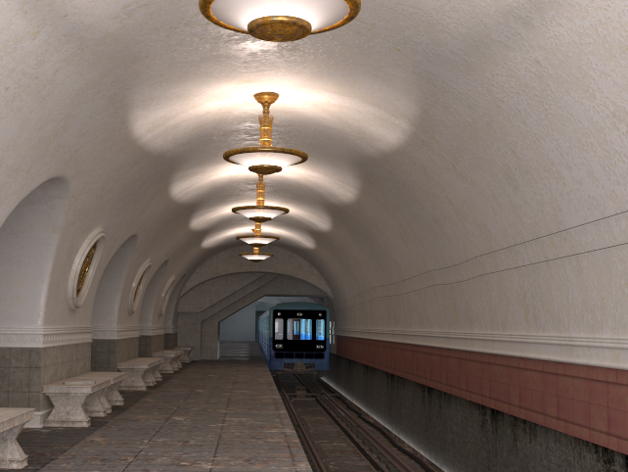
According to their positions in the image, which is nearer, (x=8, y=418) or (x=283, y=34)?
(x=283, y=34)

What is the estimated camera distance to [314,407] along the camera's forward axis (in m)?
25.7

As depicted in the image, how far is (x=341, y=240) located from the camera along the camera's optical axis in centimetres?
2027

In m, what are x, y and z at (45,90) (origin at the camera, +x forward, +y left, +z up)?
(7.13, 2.23, 1.21)

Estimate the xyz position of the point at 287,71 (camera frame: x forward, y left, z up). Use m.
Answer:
(9.39, 0.29, 1.76)

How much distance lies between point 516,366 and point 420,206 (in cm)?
320

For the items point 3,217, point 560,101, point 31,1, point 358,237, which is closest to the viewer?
point 31,1

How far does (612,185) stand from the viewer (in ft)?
22.3

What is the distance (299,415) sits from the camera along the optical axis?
22.5 m

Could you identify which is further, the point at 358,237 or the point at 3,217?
the point at 358,237

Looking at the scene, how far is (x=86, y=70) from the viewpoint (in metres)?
7.41

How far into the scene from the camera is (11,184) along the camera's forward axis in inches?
309

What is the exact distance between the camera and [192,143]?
39.5 feet

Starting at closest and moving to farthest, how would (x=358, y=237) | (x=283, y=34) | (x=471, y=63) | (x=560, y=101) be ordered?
1. (x=283, y=34)
2. (x=560, y=101)
3. (x=471, y=63)
4. (x=358, y=237)

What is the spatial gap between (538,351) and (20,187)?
5495 millimetres

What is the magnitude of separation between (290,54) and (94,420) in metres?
5.58

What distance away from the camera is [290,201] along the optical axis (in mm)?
18697

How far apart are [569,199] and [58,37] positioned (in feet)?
14.6

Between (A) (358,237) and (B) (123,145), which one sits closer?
(B) (123,145)

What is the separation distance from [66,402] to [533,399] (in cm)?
555

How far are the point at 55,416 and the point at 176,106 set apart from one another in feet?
13.5

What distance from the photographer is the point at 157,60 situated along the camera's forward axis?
321 inches

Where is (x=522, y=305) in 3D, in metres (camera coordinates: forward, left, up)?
(9.66, -2.29, -0.76)
